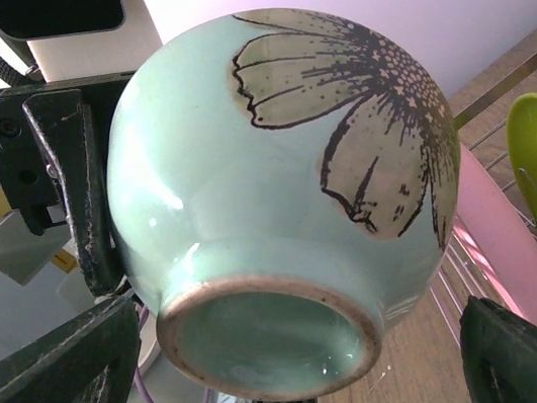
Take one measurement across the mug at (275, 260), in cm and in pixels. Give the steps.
Physical size ≈ 10.4 cm
Opposite edges: (264, 399), (296, 9)
Apparent size = √((296 - 264)² + (399 - 9)²) = 391 px
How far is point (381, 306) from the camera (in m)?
0.094
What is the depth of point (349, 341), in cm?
9.6
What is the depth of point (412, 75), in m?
0.107
